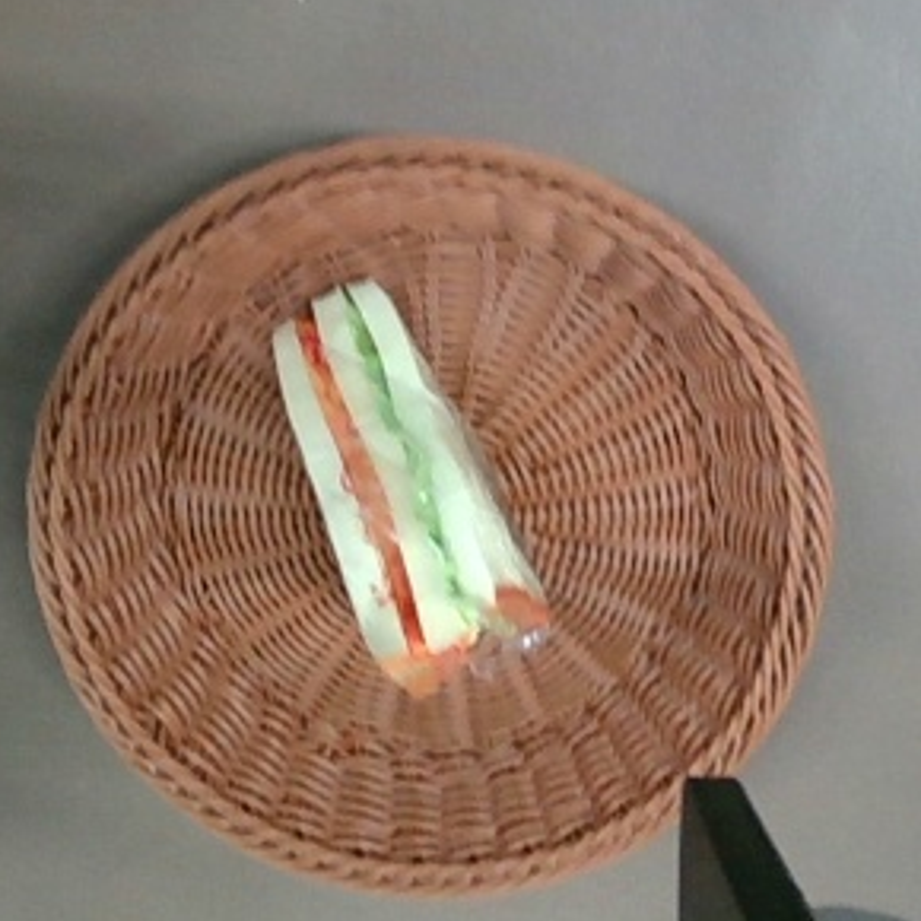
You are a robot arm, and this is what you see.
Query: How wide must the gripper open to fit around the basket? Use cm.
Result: 29.0 cm
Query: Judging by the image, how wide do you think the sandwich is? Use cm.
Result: 5.5 cm
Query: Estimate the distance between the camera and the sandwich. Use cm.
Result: 40.6 cm
